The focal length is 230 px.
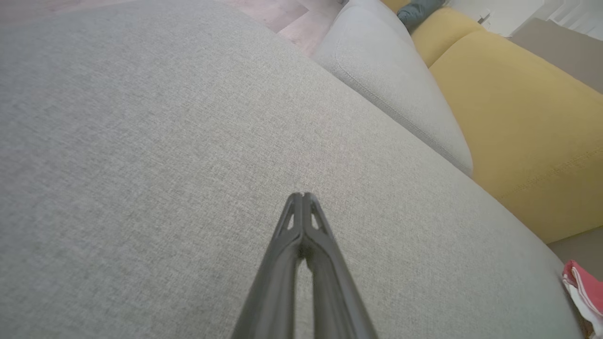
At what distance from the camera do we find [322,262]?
6.9 cm

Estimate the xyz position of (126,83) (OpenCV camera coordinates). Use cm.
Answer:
(-12.8, -7.1, 16.5)

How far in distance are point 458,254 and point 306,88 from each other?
0.259 meters

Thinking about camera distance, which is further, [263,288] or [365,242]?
[365,242]

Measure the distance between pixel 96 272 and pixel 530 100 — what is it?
102.1 cm

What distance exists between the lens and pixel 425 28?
1782mm

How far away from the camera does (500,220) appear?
0.376 m

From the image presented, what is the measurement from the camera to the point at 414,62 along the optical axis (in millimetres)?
943

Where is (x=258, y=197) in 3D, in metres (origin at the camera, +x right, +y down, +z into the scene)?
(-0.030, 0.013, 0.164)

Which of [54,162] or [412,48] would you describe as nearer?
[54,162]

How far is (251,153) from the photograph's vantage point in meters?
0.182

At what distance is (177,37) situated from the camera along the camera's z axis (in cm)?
22.6

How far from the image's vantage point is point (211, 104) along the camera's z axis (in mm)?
191

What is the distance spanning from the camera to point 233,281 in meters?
0.131

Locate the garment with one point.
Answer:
(584, 292)

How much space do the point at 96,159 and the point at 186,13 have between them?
23.4cm

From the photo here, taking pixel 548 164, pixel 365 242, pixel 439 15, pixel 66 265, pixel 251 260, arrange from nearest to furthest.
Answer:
pixel 66 265
pixel 251 260
pixel 365 242
pixel 548 164
pixel 439 15

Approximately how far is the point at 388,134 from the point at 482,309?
23.3 centimetres
